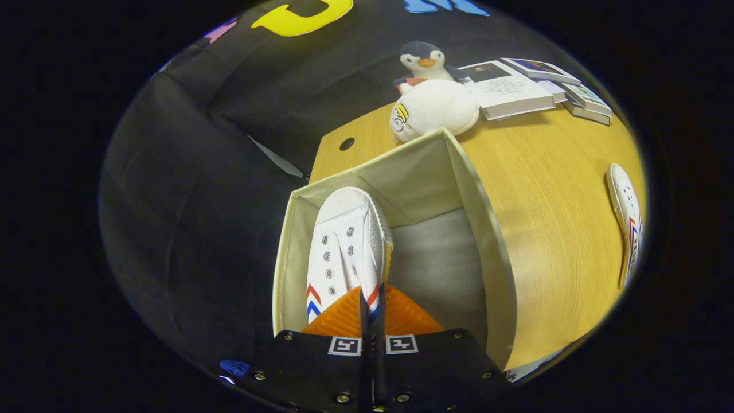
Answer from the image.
[request] Which of the plush penguin at x=430, y=92 and the white shoe at x=346, y=246 is the camera farther from?
[reply] plush penguin
[request] From where the camera stands, is point x=335, y=127 or point x=478, y=128 closer?
[reply] point x=478, y=128
[request] Looking at this photo, what's the depth of point x=449, y=148 (millimetres)? Digits only.
[reply] 150
